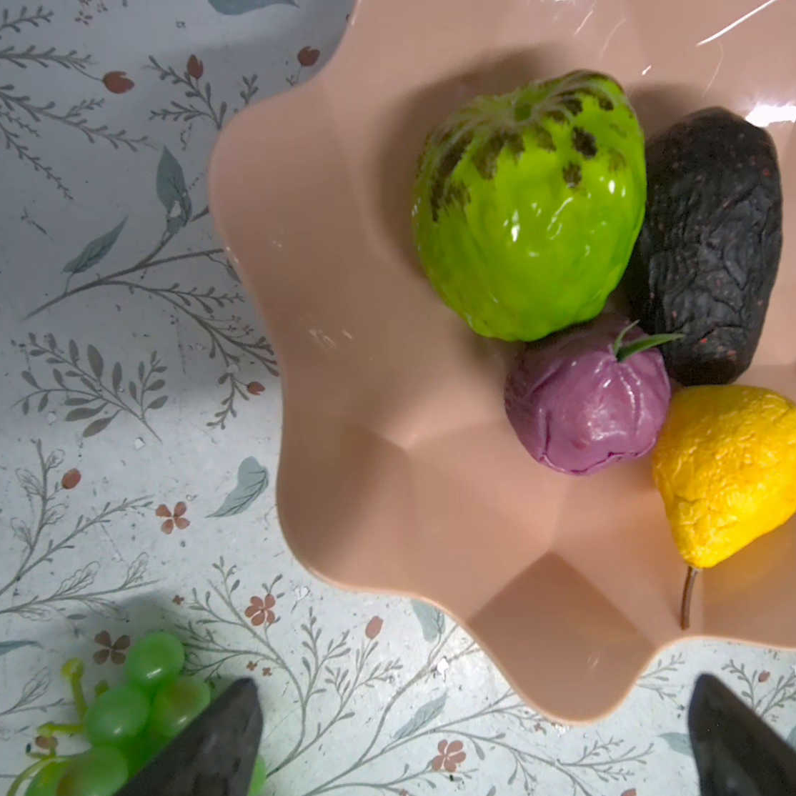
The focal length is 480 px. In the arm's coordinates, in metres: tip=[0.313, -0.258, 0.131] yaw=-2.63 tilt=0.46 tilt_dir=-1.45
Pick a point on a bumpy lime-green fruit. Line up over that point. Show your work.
Bumpy lime-green fruit: pixel (531, 188)
Going straight down, the gripper lands at: (434, 581)
Offset right in the picture ~ 0.023 m
Offset up in the picture ~ 0.108 m
Picture right, in the arm's axes = (cos(yaw), sin(yaw)) = (cos(-2.63), sin(-2.63)) = (-0.872, -0.490)
Picture up, in the arm's axes = (-sin(yaw), cos(yaw)) = (0.490, -0.872)
Move = offset right * picture right + offset up * picture up = 0.023 * (-0.872, -0.490) + 0.108 * (0.490, -0.872) = (0.033, -0.105) m
Target = tip + move = (0.313, -0.258) + (0.033, -0.105) = (0.346, -0.363) m
Length of the move = sqrt(0.033**2 + (-0.105)**2) = 0.110 m
Lined up to begin with (within 0.02 m)? 0.110 >= 0.02, so no
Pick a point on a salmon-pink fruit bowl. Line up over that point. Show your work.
Salmon-pink fruit bowl: pixel (421, 507)
Going straight down, the gripper lands at: (434, 581)
Offset right in the picture ~ -0.003 m
Offset up in the picture ~ 0.020 m
Picture right, in the arm's axes = (cos(yaw), sin(yaw)) = (cos(-2.63), sin(-2.63)) = (-0.872, -0.490)
Picture up, in the arm's axes = (-sin(yaw), cos(yaw)) = (0.490, -0.872)
Move = offset right * picture right + offset up * picture up = -0.003 * (-0.872, -0.490) + 0.020 * (0.490, -0.872) = (0.012, -0.016) m
Target = tip + move = (0.313, -0.258) + (0.012, -0.016) = (0.325, -0.274) m
Length of the move = sqrt(0.012**2 + (-0.016)**2) = 0.02000 m
Lined up to begin with (within 0.02 m)? 0.02000 >= 0.02, so no
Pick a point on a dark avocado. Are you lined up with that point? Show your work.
Dark avocado: pixel (697, 281)
Going straight down, the gripper lands at: (434, 581)
Offset right in the picture ~ 0.089 m
Offset up in the picture ~ 0.093 m
Picture right, in the arm's axes = (cos(yaw), sin(yaw)) = (cos(-2.63), sin(-2.63)) = (-0.872, -0.490)
Picture up, in the arm's axes = (-sin(yaw), cos(yaw)) = (0.490, -0.872)
Move = offset right * picture right + offset up * picture up = 0.089 * (-0.872, -0.490) + 0.093 * (0.490, -0.872) = (-0.032, -0.125) m
Target = tip + move = (0.313, -0.258) + (-0.032, -0.125) = (0.281, -0.383) m
Length of the move = sqrt((-0.032)**2 + (-0.125)**2) = 0.129 m
Lined up (within 0.02 m)? 0.129 >= 0.02, so no
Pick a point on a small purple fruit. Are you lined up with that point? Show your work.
Small purple fruit: pixel (588, 388)
Going straight down, the gripper lands at: (434, 581)
Offset right in the picture ~ 0.049 m
Offset up in the picture ~ 0.059 m
Picture right, in the arm's axes = (cos(yaw), sin(yaw)) = (cos(-2.63), sin(-2.63)) = (-0.872, -0.490)
Picture up, in the arm's axes = (-sin(yaw), cos(yaw)) = (0.490, -0.872)
Move = offset right * picture right + offset up * picture up = 0.049 * (-0.872, -0.490) + 0.059 * (0.490, -0.872) = (-0.014, -0.075) m
Target = tip + move = (0.313, -0.258) + (-0.014, -0.075) = (0.299, -0.333) m
Length of the move = sqrt((-0.014)**2 + (-0.075)**2) = 0.076 m
Lined up (within 0.02 m)? 0.076 >= 0.02, so no
